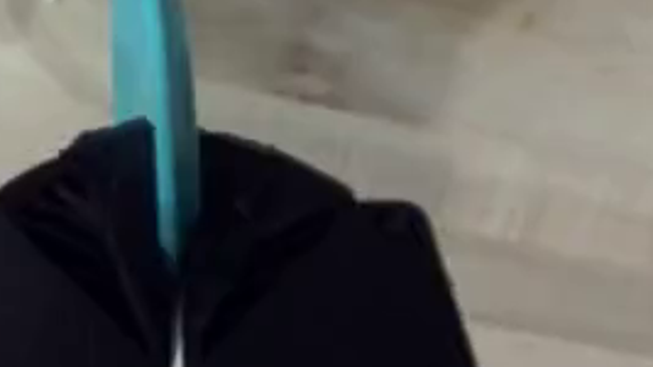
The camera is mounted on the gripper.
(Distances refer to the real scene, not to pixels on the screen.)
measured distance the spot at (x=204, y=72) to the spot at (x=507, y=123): 14.6cm.
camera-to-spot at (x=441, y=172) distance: 44.4cm.
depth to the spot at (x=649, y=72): 44.9cm.
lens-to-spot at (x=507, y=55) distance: 43.0cm.
